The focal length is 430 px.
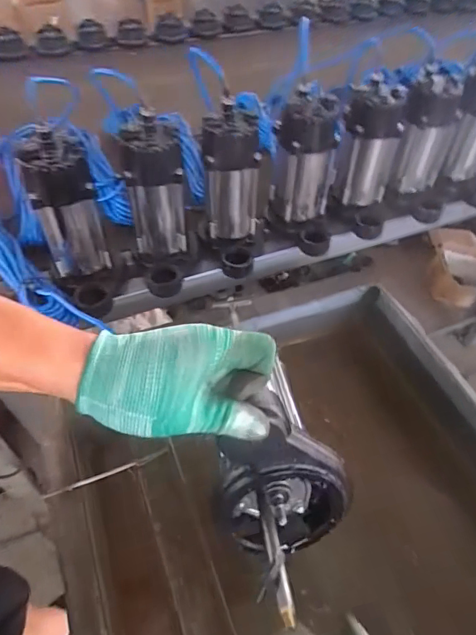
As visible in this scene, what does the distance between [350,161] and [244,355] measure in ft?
1.971

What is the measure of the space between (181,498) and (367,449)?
1.544 feet

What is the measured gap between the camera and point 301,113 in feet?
2.223

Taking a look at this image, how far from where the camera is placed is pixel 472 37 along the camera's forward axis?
30.90 inches

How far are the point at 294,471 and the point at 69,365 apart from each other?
7.32 inches

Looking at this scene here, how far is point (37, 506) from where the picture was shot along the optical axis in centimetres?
122.6

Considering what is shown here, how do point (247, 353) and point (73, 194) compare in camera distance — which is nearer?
point (247, 353)

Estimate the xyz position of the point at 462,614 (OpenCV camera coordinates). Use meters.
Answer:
(0.351, 0.463, 0.674)

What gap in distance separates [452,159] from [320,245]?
0.355 metres

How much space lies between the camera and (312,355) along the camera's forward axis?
863 mm

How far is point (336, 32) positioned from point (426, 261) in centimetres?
95.3

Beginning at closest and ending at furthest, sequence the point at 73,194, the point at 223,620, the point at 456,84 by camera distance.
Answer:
the point at 223,620
the point at 73,194
the point at 456,84

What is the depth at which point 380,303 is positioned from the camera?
77.5 cm

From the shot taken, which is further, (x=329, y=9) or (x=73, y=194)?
(x=329, y=9)

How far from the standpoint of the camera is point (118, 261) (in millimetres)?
770

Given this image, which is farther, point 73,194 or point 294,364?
point 294,364

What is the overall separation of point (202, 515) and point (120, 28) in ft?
4.828

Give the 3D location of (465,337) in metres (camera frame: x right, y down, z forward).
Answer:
(0.846, 0.076, 1.602)

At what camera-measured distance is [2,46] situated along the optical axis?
4.169 feet

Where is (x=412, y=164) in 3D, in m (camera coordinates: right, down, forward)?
(0.331, -0.290, 0.821)

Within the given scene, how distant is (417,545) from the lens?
2.485ft

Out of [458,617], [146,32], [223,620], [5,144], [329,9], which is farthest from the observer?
[329,9]

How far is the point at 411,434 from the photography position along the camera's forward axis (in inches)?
32.75
